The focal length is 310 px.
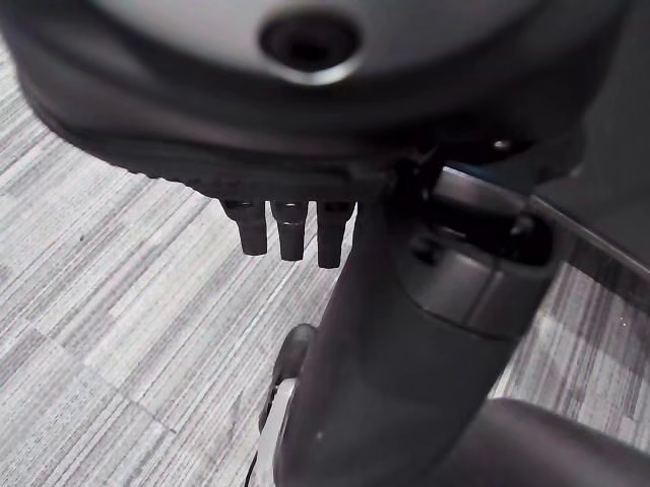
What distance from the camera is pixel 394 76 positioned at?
42 mm

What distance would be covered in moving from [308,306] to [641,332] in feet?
2.562

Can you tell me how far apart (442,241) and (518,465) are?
0.330 feet

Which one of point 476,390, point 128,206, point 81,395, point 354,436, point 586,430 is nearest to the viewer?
point 476,390

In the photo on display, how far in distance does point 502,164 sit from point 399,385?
0.192 ft

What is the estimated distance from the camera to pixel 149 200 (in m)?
0.636

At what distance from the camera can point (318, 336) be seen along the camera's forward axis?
0.373 feet

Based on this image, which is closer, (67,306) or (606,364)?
(67,306)

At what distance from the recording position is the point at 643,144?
0.979 feet

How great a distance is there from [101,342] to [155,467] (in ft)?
0.769

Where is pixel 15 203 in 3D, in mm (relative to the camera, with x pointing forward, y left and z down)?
(603, 614, -101)

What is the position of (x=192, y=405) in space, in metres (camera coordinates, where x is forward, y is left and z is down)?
(0.536, 0.230, 0.265)

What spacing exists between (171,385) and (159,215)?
330mm

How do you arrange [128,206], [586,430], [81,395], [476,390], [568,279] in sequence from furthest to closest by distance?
1. [568,279]
2. [128,206]
3. [81,395]
4. [586,430]
5. [476,390]

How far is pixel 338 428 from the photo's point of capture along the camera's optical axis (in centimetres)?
10.2

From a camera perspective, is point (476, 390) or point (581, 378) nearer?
point (476, 390)

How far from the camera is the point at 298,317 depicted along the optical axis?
0.599 metres

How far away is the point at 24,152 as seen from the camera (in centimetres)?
63.7

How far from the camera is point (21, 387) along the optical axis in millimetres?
515

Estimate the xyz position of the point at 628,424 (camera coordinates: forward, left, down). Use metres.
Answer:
(0.630, -0.647, 0.362)

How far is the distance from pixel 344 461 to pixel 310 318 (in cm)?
49.8

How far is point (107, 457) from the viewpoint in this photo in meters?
0.499

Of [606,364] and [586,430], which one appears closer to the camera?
[586,430]
